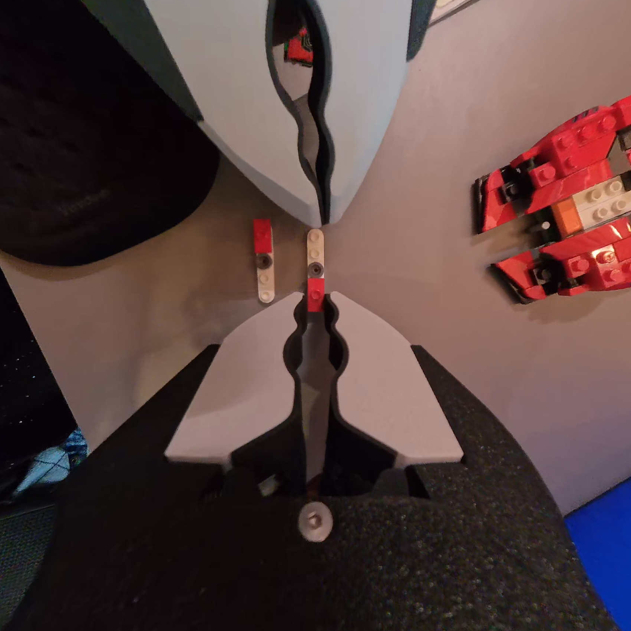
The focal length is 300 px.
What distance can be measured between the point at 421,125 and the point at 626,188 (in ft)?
0.295

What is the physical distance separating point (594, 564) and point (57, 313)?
0.909 ft

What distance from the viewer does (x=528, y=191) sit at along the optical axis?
0.128 meters

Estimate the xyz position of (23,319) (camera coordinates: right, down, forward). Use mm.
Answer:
(-168, 2, 175)

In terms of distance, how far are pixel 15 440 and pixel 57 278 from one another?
0.600ft

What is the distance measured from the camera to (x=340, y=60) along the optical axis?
0.077 meters

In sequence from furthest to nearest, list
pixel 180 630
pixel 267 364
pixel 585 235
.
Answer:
pixel 585 235, pixel 267 364, pixel 180 630

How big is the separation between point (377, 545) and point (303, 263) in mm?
120

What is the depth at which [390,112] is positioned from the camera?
90mm

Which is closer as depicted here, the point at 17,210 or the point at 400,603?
the point at 400,603

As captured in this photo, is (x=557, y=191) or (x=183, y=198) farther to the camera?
(x=183, y=198)

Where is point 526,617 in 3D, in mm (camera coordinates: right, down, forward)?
(28, 41, 40)

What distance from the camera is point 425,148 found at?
141mm

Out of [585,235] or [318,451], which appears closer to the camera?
[585,235]

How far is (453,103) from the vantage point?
13.8 cm

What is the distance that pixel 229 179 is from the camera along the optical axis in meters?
0.146

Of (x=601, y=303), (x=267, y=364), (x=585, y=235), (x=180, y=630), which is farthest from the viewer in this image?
(x=601, y=303)

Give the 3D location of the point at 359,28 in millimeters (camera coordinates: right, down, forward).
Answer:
(11, -70, 72)

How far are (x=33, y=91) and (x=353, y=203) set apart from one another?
0.143 meters

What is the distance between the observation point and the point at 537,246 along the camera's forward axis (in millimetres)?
142

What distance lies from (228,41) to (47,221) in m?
0.119

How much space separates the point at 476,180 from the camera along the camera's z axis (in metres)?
0.138

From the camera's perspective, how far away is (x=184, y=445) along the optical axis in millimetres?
66
